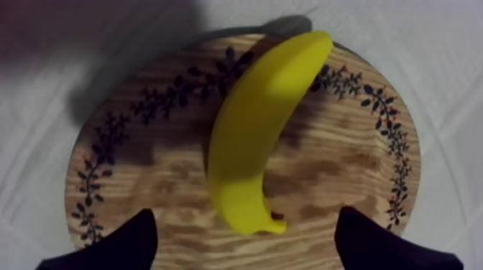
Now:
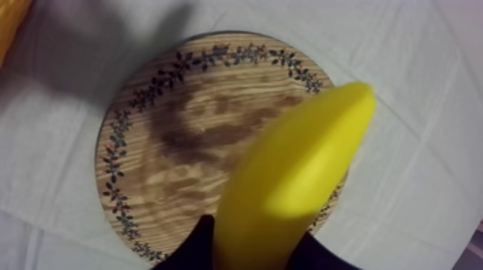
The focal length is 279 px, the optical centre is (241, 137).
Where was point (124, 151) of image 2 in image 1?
[110, 172]
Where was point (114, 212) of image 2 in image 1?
[83, 238]
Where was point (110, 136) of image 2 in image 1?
[93, 145]
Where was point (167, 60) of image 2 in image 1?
[210, 55]
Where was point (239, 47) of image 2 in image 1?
[326, 67]
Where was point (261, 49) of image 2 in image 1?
[355, 80]
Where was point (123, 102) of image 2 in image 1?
[123, 102]
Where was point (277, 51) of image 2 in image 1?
[374, 89]
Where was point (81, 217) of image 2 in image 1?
[43, 226]
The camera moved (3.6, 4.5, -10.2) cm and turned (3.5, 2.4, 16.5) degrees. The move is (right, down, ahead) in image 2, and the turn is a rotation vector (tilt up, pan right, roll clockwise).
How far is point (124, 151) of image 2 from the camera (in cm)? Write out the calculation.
Same point in image 1: (110, 172)
Lens distortion: too large to triangulate
Estimated depth ≈ 27.2 cm
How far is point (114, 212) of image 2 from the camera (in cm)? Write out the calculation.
Same point in image 1: (83, 238)
Lens distortion: too large to triangulate
Estimated depth ≈ 28.3 cm
